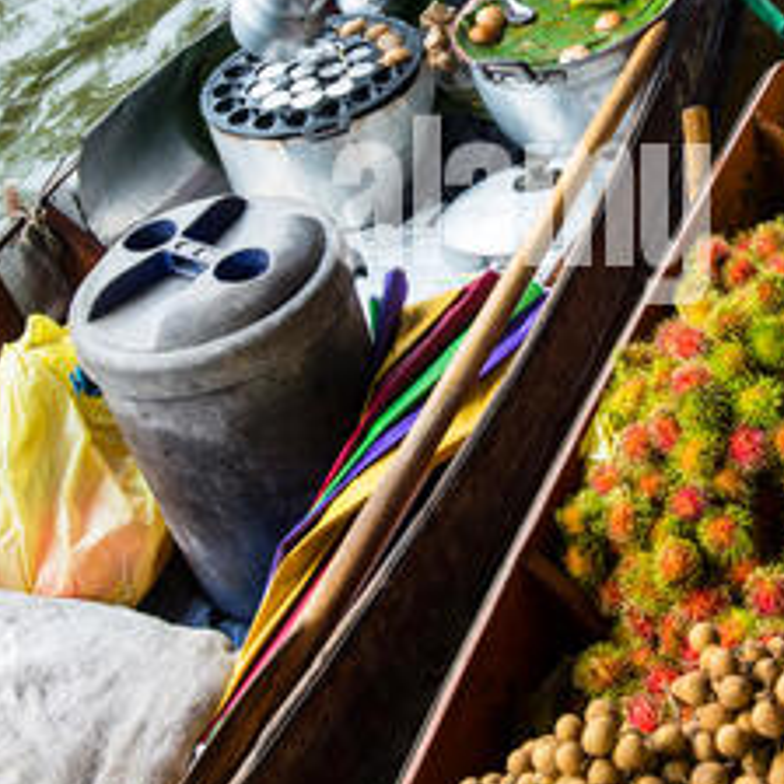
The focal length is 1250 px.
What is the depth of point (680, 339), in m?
1.669
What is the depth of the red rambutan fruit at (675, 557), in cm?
146.3
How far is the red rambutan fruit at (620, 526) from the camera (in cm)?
154.5
